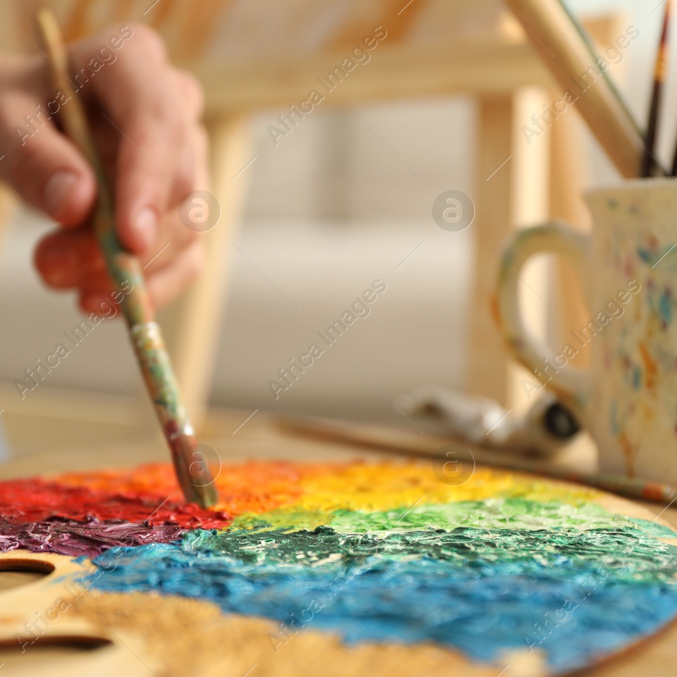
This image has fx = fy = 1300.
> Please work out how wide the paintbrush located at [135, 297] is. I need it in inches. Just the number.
0.5
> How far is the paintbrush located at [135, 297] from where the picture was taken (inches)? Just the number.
20.0
